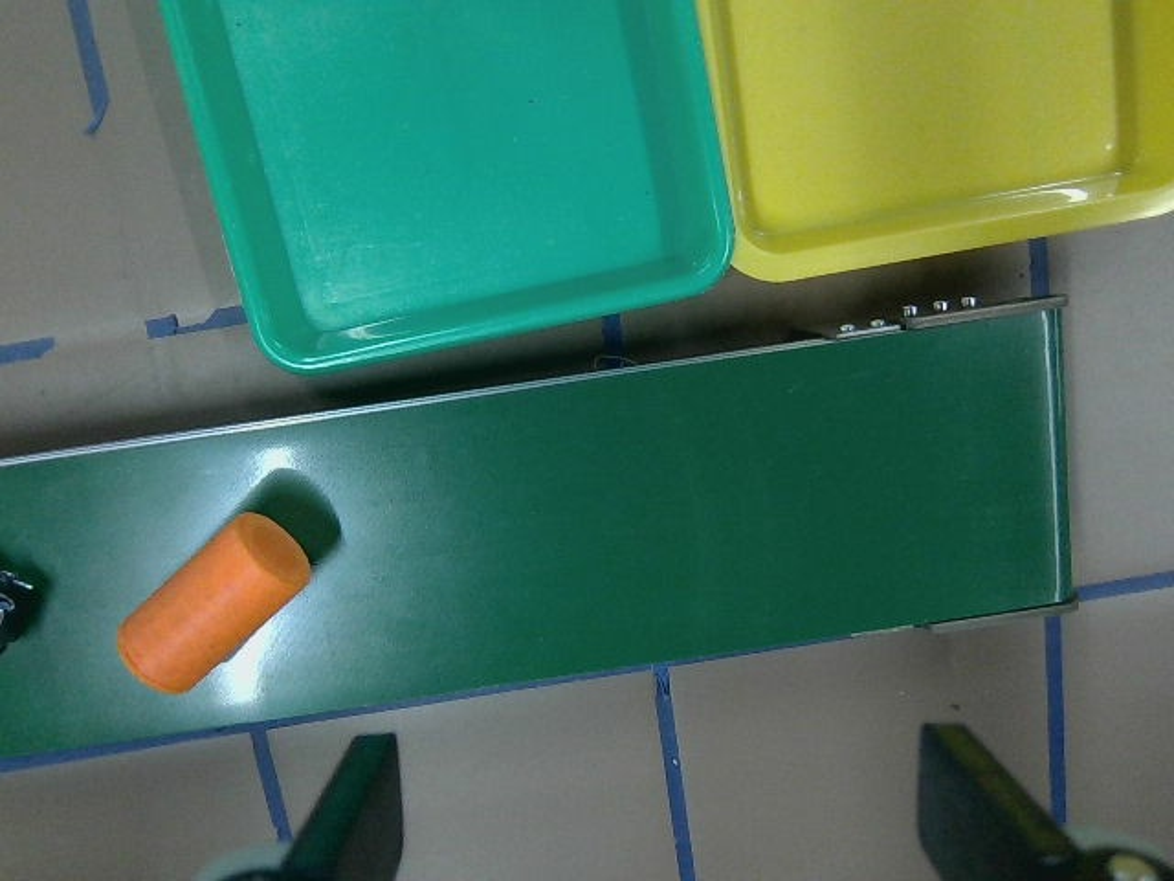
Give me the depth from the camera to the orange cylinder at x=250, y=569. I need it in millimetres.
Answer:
Somewhere near 387 mm.
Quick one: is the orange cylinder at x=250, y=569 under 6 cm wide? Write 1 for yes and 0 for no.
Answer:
1
